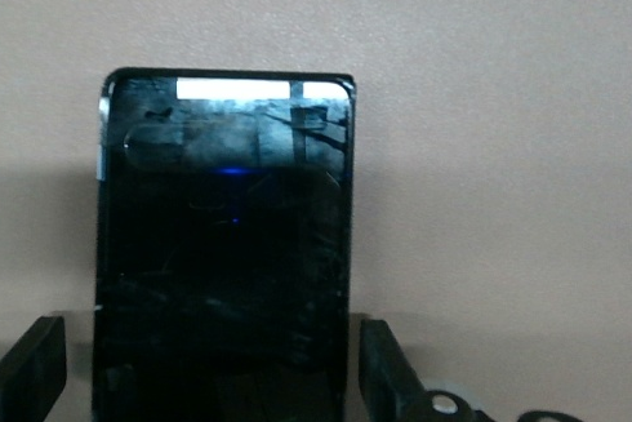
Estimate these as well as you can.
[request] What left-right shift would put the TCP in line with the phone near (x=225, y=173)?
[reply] Right 0.5 cm.
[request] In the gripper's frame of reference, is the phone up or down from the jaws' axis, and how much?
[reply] Up 5.6 cm.
